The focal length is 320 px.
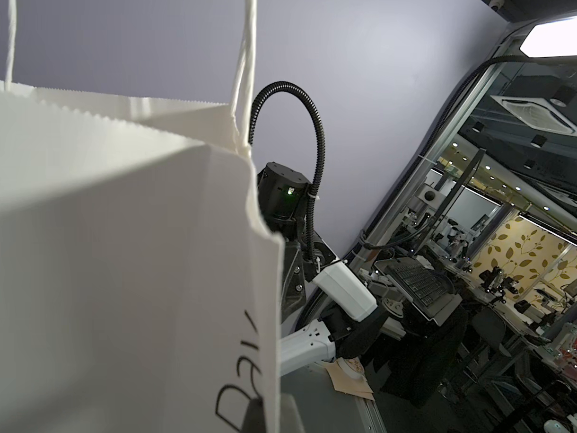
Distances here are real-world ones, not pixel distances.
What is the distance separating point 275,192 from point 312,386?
70.0 cm

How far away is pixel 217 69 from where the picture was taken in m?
0.676

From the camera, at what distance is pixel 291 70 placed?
69.7cm

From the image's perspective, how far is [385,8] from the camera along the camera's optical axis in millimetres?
687

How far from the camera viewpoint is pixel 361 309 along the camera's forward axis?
0.568m

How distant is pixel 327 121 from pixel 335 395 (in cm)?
70.3

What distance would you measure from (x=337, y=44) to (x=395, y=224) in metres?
0.417

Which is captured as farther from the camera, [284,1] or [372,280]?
[372,280]

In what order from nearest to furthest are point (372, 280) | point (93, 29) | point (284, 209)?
point (284, 209), point (93, 29), point (372, 280)

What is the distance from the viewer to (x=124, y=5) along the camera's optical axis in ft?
2.022

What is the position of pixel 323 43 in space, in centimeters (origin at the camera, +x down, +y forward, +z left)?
(-33.5, 69.0, -6.8)

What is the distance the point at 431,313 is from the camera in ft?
2.433

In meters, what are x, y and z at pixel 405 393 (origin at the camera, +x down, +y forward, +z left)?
(1.062, 2.052, -0.738)

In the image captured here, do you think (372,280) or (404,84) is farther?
(372,280)

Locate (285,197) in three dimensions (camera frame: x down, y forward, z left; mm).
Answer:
(-20, 380, 5)

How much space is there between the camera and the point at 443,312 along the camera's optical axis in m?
0.812

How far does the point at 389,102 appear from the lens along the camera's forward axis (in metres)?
0.752

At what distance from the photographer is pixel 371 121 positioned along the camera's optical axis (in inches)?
29.92

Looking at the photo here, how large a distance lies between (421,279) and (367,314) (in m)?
0.379

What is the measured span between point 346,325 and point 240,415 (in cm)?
53.4

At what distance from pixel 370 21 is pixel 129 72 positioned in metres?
0.506

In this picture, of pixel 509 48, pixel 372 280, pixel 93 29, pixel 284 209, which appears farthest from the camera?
pixel 372 280

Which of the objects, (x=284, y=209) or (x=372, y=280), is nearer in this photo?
(x=284, y=209)
